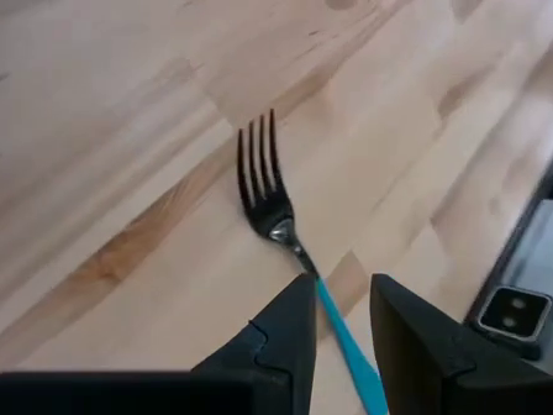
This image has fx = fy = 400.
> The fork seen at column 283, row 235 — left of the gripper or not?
Yes.
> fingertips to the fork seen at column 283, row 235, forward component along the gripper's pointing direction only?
~92 mm.
